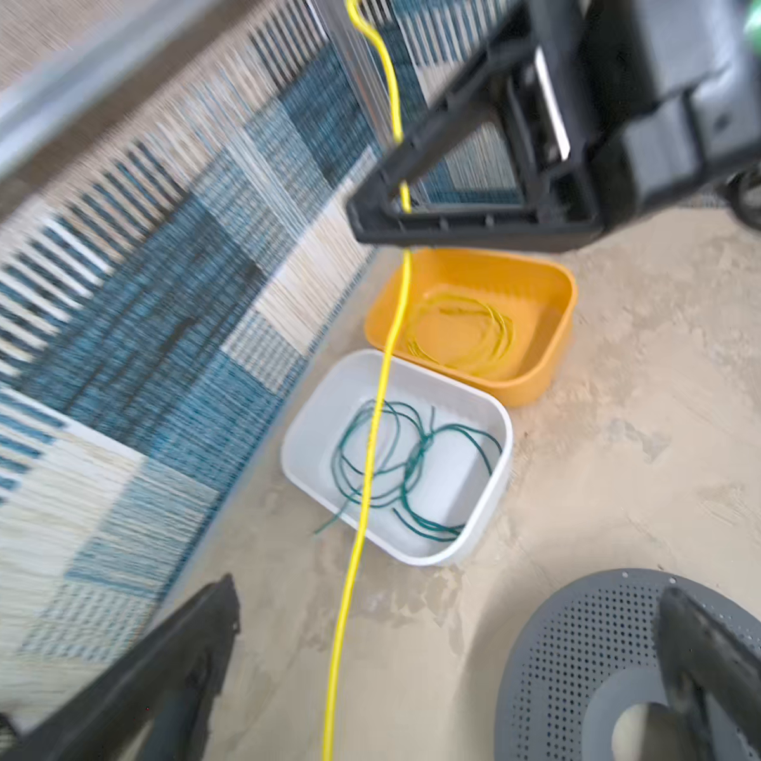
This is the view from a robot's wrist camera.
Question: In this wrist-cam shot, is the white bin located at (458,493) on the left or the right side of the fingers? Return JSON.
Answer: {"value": "right"}

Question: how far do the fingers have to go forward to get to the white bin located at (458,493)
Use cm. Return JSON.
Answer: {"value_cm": 28.3}

